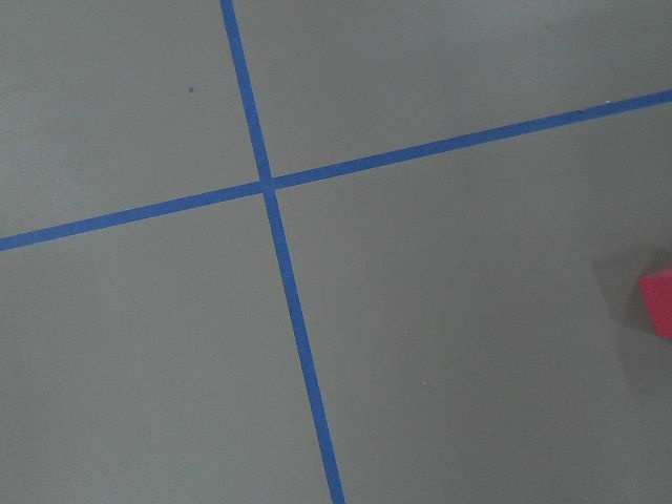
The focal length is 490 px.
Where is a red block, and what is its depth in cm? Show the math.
Position in the image: (654, 286)
Opposite edges: (655, 273), (655, 330)
Span in the image = 330 - 273 = 57 px
Real span ≈ 4.6 cm
Distance from the camera = focal length · real span / span in the image = 490 · 4.6 / 57 = 39.5 cm
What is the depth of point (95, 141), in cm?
39.5
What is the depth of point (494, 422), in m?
0.391
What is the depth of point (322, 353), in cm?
39.0
